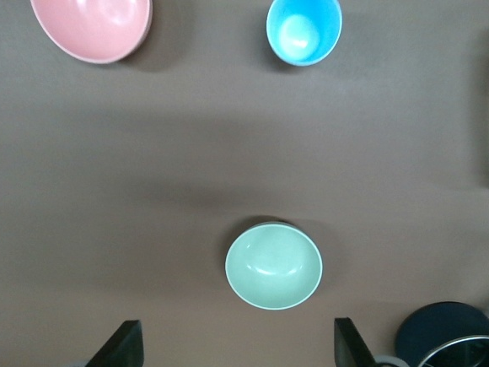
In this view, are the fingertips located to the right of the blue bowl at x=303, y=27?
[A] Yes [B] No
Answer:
B
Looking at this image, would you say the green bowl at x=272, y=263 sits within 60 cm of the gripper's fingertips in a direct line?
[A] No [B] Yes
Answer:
B
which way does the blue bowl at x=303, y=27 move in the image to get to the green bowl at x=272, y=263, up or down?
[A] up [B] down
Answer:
B
